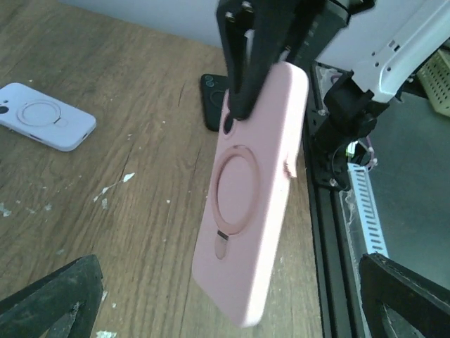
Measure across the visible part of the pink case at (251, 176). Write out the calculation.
Actual span ≈ 14.4 cm
Opposite edges: (225, 313), (273, 65)
Span in pixels = √((273 - 225)² + (313 - 65)²) = 253 px
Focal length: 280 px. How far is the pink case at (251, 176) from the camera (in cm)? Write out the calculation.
Distance from the camera = focal length · actual span / span in pixels = 280 · 14.4 / 253 = 15.9 cm
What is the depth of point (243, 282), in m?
0.148
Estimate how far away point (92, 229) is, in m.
0.348
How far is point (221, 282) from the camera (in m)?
0.165
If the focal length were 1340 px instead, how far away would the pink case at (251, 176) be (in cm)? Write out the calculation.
Distance from the camera = focal length · actual span / span in pixels = 1340 · 14.4 / 253 = 76.3 cm
